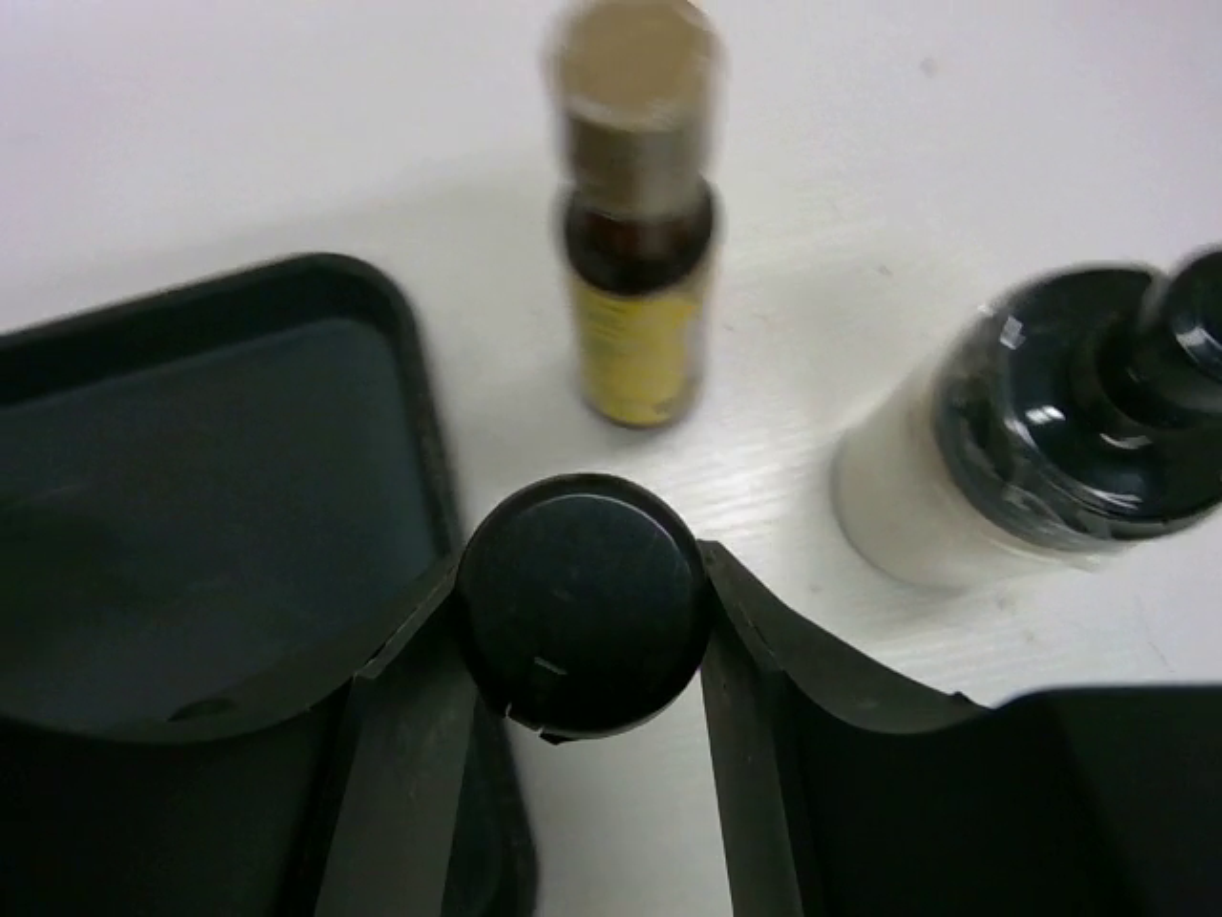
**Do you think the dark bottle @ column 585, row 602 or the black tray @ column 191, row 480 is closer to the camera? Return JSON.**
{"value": "dark bottle"}

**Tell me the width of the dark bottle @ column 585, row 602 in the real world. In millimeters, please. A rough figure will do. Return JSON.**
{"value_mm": 41}

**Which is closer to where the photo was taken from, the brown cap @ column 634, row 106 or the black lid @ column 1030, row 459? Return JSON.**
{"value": "brown cap"}

